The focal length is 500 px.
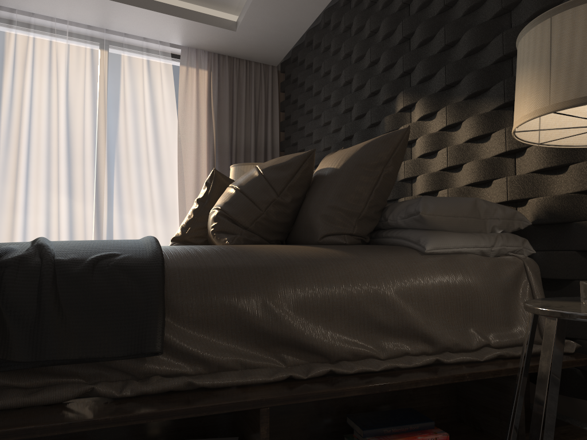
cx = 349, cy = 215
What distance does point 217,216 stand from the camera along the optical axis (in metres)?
2.01

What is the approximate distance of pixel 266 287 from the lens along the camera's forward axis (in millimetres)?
1368

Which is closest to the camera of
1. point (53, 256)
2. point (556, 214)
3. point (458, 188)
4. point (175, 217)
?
point (53, 256)

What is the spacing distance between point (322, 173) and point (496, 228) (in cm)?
72

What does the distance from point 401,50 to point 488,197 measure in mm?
1169

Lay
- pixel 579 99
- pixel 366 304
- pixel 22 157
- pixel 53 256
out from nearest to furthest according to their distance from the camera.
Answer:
pixel 579 99, pixel 53 256, pixel 366 304, pixel 22 157

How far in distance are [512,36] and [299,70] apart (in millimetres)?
2838

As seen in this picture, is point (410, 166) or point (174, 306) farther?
point (410, 166)

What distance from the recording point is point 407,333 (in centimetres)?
150

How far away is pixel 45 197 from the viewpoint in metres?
3.98

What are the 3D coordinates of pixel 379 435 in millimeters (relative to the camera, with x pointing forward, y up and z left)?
(1390, -607, -84)

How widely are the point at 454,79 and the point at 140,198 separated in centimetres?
311

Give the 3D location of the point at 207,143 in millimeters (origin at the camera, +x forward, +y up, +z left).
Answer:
(4750, 674, 1334)

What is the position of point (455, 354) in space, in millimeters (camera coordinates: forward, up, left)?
(1509, -417, -318)

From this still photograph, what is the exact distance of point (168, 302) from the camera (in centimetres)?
126

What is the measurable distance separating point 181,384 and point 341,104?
277 centimetres

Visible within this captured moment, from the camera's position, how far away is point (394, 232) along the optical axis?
1935 mm

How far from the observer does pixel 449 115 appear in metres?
2.39

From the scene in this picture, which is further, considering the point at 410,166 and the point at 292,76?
the point at 292,76

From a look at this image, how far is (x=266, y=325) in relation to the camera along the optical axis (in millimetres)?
1329

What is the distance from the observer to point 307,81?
14.0 feet

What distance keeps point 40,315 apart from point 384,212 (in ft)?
4.23

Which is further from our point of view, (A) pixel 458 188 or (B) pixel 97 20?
(B) pixel 97 20
